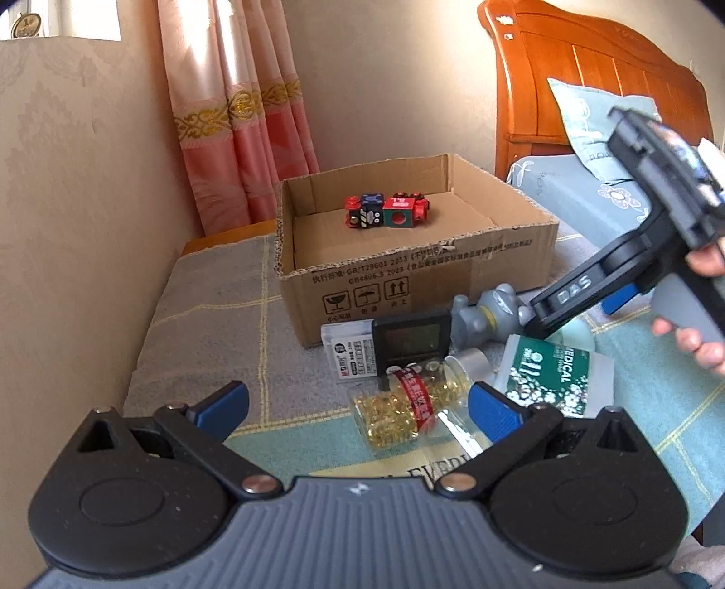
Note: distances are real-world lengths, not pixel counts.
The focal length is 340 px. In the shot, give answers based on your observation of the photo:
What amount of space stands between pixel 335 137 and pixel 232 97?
2.123 ft

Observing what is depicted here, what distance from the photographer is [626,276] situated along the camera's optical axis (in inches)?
5.58

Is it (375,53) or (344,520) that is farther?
(375,53)

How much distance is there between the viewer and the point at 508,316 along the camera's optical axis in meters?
0.243

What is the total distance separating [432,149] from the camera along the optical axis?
1130mm

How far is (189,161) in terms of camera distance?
0.496 m

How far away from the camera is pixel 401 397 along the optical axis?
0.631 ft

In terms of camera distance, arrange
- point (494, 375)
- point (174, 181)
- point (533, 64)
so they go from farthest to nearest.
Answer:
1. point (533, 64)
2. point (174, 181)
3. point (494, 375)

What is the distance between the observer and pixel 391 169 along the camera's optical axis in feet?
1.466

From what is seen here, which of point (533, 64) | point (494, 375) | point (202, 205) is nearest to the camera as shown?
point (494, 375)

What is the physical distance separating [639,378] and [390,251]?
24.3cm

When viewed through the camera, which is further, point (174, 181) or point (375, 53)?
point (375, 53)

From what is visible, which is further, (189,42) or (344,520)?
(189,42)

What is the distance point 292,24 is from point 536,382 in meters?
1.138

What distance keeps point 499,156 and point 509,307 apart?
1041mm

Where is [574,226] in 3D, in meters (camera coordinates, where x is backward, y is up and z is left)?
(-0.756, 0.211, -0.580)

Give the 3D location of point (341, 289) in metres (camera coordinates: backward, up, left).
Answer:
(-0.254, 0.012, 0.013)

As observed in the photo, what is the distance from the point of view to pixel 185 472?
0.190 feet

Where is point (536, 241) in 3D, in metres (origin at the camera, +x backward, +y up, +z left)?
(-0.265, 0.057, -0.157)

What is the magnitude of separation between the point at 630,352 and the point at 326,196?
16.28 inches

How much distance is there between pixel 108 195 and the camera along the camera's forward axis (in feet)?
0.944

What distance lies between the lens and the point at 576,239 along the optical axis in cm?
37.8

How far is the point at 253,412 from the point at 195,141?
18.16 inches
